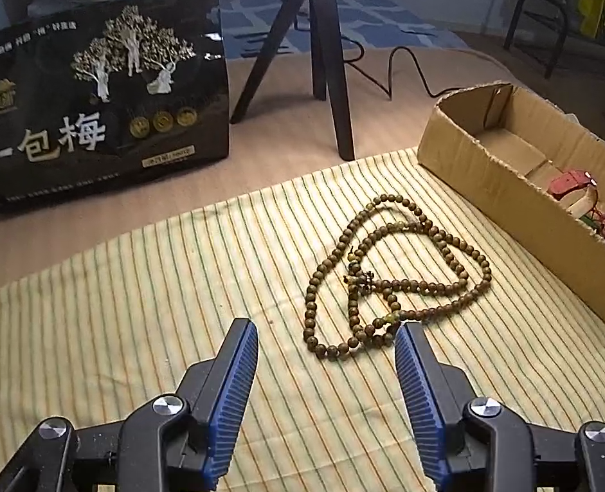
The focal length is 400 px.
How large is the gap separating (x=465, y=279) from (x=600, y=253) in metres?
0.106

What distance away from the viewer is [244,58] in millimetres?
497

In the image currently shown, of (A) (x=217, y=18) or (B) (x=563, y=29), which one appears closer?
(A) (x=217, y=18)

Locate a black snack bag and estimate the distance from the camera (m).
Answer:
(97, 94), 0.261 m

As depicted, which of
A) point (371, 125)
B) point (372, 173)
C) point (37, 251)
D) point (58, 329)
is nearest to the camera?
point (58, 329)

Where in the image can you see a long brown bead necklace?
(392, 268)

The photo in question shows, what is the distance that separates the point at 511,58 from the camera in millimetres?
1603

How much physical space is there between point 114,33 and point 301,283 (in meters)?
0.237

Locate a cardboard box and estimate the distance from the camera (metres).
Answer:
(578,236), 0.237 metres

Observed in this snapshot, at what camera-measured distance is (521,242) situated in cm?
29.5

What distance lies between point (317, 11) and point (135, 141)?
7.33 inches

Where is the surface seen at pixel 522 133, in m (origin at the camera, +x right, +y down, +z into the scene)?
(0.256, -0.130, 0.399)

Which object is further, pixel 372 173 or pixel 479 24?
pixel 479 24

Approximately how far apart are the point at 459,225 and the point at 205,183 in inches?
8.40

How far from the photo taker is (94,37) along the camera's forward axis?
243 mm

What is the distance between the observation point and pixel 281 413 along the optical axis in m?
0.201

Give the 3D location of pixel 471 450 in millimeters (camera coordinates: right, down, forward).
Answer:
(34, 42, 68)

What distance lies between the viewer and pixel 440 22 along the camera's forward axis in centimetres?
174.1

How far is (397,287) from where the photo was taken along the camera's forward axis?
261 millimetres

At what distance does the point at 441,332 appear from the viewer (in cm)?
24.2

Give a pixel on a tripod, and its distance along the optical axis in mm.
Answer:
[322,36], 309 mm
